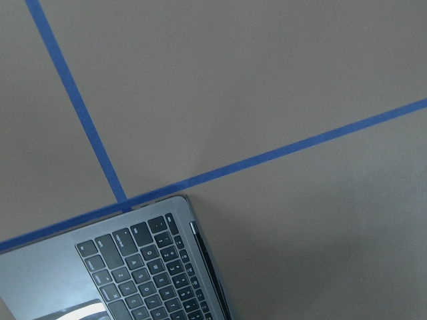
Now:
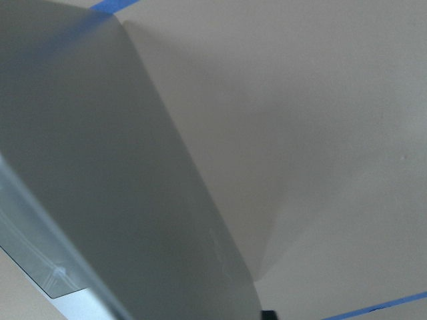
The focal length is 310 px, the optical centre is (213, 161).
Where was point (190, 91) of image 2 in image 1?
[226, 238]
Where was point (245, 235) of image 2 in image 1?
out of view
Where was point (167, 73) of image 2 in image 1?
[212, 226]
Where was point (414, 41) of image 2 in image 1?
[369, 211]
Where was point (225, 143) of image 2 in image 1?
[245, 271]
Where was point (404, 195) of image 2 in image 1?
[362, 304]
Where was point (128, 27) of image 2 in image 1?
[191, 198]
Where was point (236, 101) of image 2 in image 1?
[257, 245]
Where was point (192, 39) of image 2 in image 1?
[233, 207]
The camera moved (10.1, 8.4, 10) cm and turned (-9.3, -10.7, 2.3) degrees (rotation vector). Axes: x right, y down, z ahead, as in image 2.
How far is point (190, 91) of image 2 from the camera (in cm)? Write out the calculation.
Match in image 1: (226, 238)
Lens distortion: small
Without the rotation = (226, 238) rotated by (9.3, 10.7, -2.3) degrees = (286, 186)
Disparity in x = 286 - 190 = 96 px
Pixels from centre = 286 - 213 = 73 px
Depth = (focal length * move right - pixels from centre * move ahead) / disparity = (310 * 10.1 - 73 * 10) / 96 = (3131 - 730) / 96 = 2401 / 96 = 25.0 cm
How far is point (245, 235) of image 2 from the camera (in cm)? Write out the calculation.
Match in image 1: out of view, so can't triangulate
Estimated depth ~ 31.8 cm
